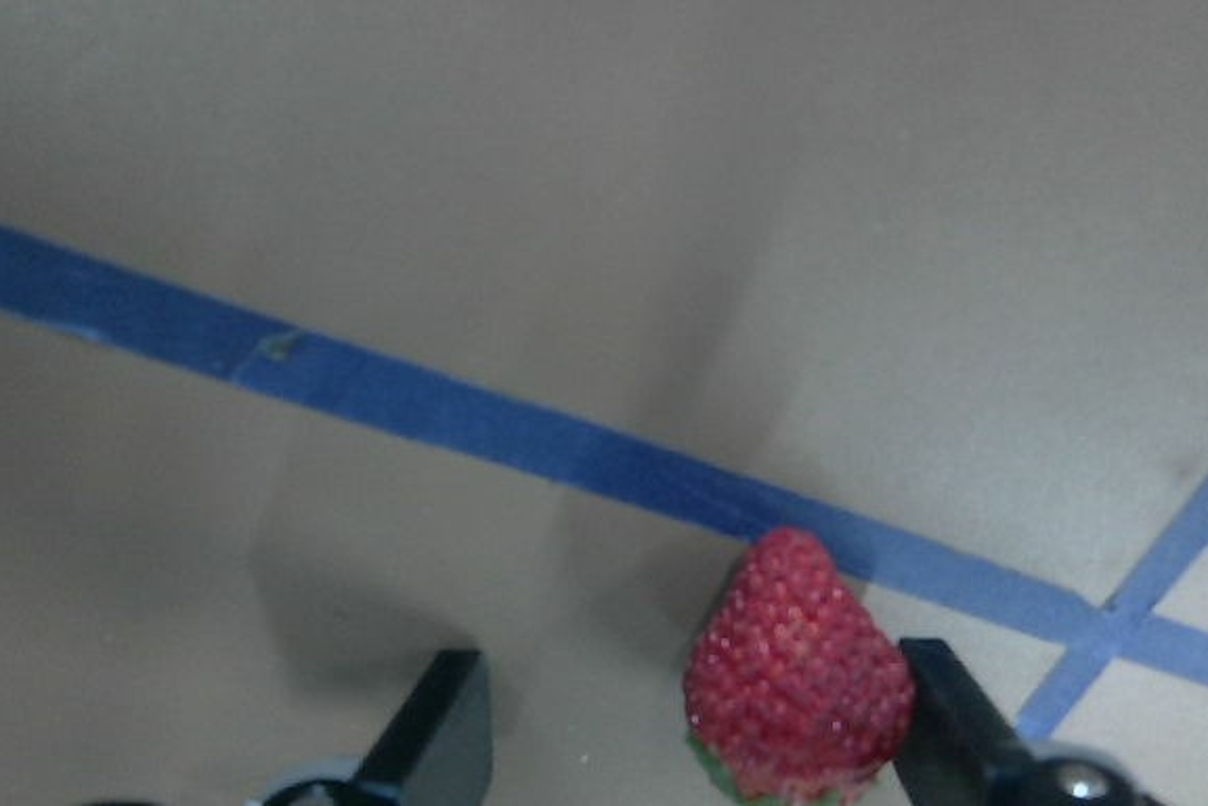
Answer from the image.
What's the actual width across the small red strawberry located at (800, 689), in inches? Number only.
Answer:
1.2
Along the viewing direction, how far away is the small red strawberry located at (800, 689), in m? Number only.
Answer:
0.128
